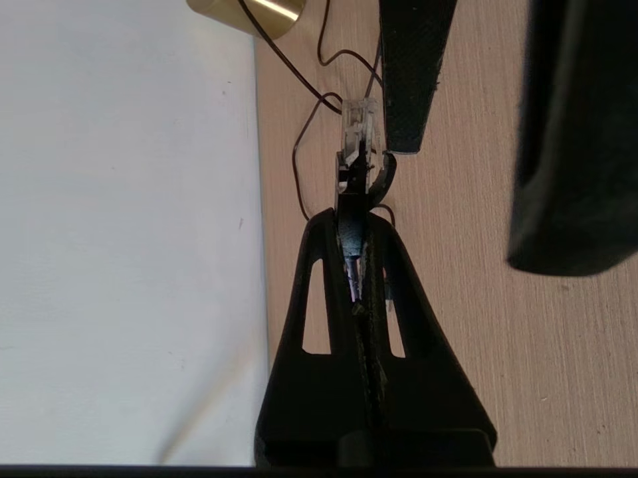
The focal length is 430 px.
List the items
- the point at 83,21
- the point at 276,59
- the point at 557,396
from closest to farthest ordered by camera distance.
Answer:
the point at 557,396 < the point at 83,21 < the point at 276,59

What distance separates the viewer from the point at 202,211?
50.2 cm

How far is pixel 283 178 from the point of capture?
0.54m

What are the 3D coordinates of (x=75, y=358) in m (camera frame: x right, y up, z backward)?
(-0.224, -0.110, -0.391)

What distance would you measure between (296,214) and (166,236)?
0.504 ft

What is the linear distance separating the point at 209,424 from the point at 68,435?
149mm

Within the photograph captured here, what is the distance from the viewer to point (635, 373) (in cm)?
30.1

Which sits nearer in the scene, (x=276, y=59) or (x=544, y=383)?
(x=544, y=383)

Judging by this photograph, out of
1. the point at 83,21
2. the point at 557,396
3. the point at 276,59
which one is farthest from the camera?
the point at 276,59

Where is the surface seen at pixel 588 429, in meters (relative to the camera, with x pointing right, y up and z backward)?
(0.200, -0.142, -0.320)

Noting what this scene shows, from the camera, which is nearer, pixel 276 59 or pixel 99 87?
pixel 99 87

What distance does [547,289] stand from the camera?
34.1 centimetres

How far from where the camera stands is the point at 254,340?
21.21 inches

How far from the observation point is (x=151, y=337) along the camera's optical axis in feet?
1.45

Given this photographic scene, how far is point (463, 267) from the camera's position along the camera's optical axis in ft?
1.28

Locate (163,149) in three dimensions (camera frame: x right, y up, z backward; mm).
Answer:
(-172, 99, -477)

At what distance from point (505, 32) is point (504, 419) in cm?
32.0

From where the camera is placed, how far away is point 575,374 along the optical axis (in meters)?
0.33

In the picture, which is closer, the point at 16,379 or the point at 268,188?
the point at 16,379

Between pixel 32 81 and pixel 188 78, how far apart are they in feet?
0.54

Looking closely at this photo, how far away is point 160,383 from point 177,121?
29.0 cm

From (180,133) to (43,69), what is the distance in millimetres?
141

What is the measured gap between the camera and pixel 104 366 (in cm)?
40.8
